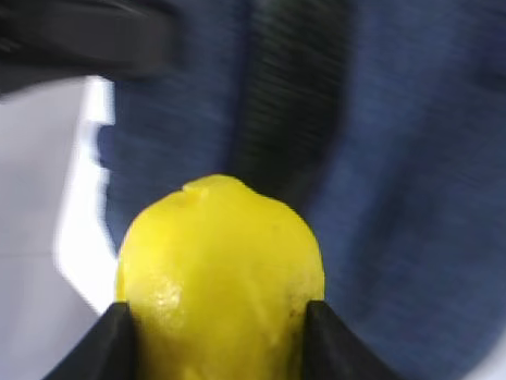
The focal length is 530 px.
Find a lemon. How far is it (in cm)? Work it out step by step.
Position in the image: (220, 272)
Edges: (131, 311), (300, 343)
Size in pixels = sqrt((300 - 131)^2 + (343 - 311)^2) = 172 px
Real size ≈ 3.6 cm
Depth = focal length * real size / size in pixels = 530 * 3.6 / 172 = 11.1 cm
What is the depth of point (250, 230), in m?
0.110
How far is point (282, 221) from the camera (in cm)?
11.6
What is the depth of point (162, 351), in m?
0.106
